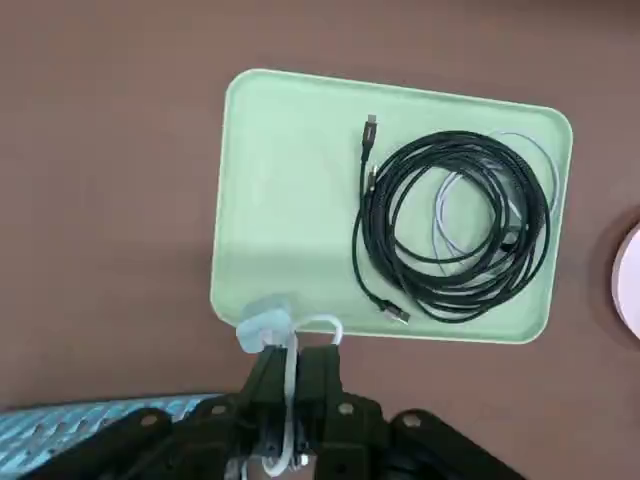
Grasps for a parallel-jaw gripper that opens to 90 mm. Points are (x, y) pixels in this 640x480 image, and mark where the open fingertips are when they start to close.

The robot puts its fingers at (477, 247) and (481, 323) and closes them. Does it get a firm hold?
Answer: No

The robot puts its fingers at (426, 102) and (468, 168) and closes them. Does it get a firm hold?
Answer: No

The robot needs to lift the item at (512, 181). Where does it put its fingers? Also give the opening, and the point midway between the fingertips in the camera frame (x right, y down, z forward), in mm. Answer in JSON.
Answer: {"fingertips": [[482, 211], [555, 227]], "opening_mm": 90, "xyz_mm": [218, -27, 428]}

